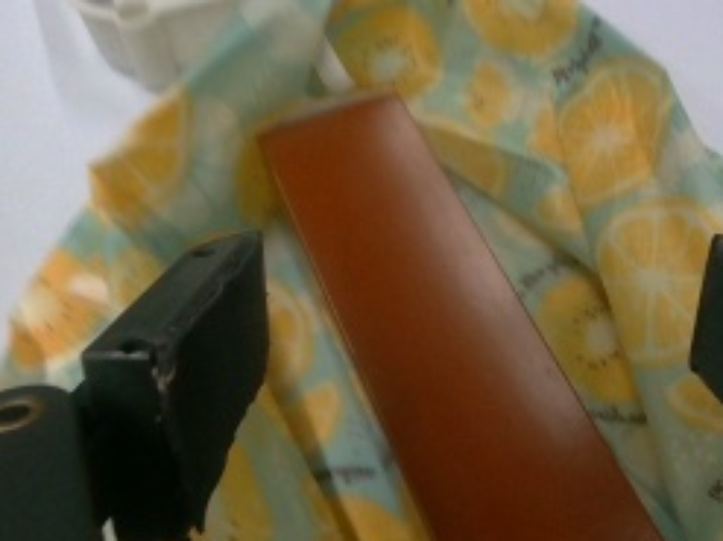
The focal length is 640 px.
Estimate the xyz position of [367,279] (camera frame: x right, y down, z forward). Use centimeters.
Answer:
(0.2, 0.2, 17.4)

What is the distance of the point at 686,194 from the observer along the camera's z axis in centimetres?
17.2

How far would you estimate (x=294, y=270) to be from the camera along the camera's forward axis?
229 millimetres

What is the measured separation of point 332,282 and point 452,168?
9.1 centimetres

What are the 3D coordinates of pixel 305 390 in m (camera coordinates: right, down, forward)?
(-0.018, 0.039, 0.212)

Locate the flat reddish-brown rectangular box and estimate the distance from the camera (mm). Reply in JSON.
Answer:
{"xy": [458, 378], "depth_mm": 160}

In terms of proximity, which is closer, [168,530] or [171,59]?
[168,530]

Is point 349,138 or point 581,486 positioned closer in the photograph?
point 581,486

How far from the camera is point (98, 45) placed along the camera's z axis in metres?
0.284

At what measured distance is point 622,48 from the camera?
0.197m

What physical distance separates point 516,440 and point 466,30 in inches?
6.15

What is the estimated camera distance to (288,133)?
198 mm

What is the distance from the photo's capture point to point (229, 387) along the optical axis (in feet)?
0.278

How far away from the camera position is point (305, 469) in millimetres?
193

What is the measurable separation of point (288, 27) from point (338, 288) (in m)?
0.079

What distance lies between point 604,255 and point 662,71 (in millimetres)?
60

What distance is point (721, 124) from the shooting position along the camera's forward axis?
0.919 feet

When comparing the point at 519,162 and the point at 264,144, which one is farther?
the point at 519,162
